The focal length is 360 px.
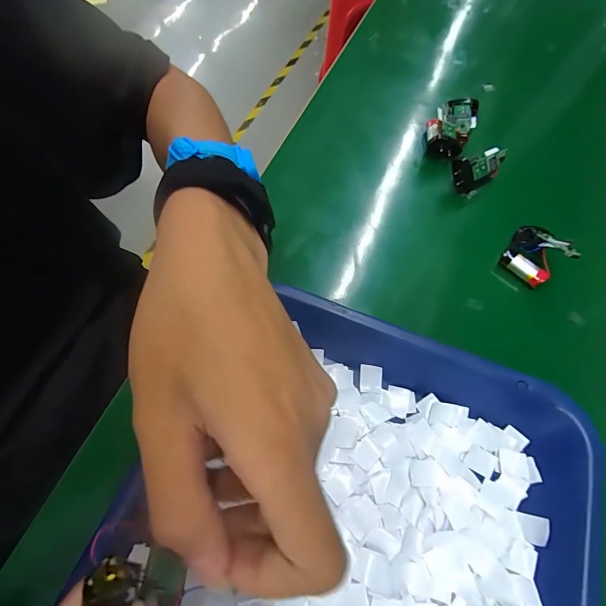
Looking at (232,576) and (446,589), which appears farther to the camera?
(446,589)

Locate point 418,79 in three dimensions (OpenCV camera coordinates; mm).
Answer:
(135, -262, 425)

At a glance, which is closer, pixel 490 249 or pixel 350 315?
pixel 350 315

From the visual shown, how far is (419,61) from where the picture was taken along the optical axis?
1.446ft

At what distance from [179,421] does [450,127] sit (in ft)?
1.195

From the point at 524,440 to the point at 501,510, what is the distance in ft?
0.161

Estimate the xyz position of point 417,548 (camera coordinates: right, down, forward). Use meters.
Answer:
(0.066, 0.140, 0.211)

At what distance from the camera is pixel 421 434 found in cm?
24.6

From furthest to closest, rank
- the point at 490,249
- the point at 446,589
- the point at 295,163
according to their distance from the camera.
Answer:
the point at 490,249
the point at 295,163
the point at 446,589

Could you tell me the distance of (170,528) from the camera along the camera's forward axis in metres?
0.113

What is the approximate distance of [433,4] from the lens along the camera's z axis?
0.513 metres

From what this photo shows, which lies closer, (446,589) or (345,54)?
(446,589)

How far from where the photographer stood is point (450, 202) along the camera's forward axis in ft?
2.649

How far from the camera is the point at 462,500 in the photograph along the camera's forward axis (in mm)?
224

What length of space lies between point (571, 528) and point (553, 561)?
0.068ft

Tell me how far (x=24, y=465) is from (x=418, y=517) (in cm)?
28.3

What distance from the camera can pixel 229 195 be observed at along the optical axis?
7.01 inches

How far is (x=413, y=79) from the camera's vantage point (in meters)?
0.426

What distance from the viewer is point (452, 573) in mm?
207

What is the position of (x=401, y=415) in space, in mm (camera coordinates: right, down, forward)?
(68, 76, 251)

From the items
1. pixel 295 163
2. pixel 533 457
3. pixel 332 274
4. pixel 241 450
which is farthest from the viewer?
pixel 295 163

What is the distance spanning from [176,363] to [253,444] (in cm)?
3.8
